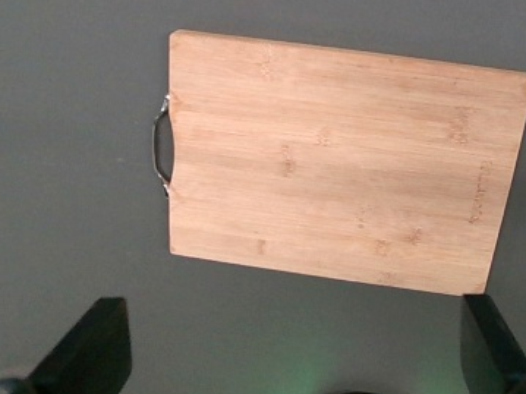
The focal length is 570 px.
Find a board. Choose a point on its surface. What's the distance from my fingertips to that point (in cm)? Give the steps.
Where the fingertips would meet: pixel (296, 332), depth ≈ 16.4 cm
Board: pixel (336, 163), depth ≈ 54.5 cm
Ahead = object depth − fingertip depth = 54.5 − 16.4 = 38.1 cm
Right of the fingertips ≈ 1.4 cm
Down from the fingertips ≈ -1.8 cm
Distance = √(ahead² + right² + down²) = √(38.1² + 1.4² + (-1.8)²) = 38.2 cm
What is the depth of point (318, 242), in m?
0.577
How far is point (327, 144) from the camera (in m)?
0.540
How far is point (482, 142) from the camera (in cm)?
52.4
